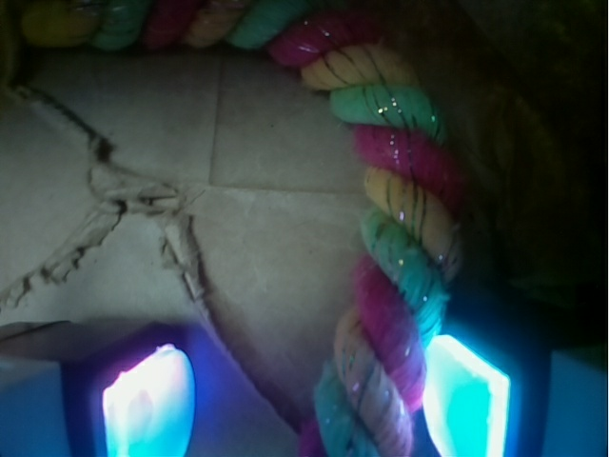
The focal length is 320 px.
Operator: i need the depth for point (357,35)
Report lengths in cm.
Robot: Around 6.5 centimeters.
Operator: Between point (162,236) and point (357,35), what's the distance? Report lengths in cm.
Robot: Around 6.2 centimeters.
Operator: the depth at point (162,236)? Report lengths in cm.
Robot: Approximately 7.2 centimeters.
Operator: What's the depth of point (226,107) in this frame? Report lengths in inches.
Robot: That's 3.0 inches.
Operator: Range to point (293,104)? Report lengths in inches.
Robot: Close to 3.0 inches.
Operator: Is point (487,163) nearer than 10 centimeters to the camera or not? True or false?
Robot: True.
